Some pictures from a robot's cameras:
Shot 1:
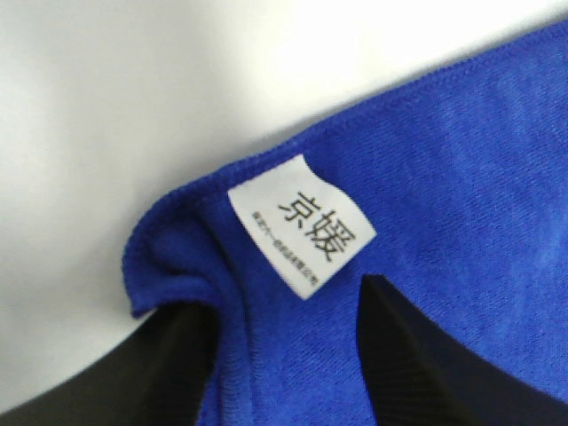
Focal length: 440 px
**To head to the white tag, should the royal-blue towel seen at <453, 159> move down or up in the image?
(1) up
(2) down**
2

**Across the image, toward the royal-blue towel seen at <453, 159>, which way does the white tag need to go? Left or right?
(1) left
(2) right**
2

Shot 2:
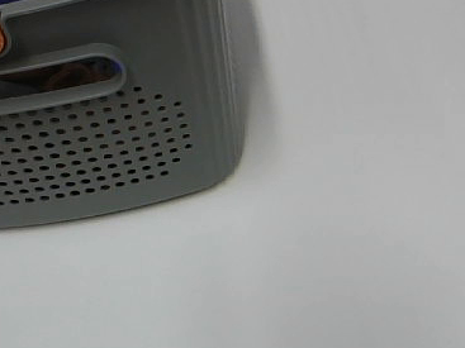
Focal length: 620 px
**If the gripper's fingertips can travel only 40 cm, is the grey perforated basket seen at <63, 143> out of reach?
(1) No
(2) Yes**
1

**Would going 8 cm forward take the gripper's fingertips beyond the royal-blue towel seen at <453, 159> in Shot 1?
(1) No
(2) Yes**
2

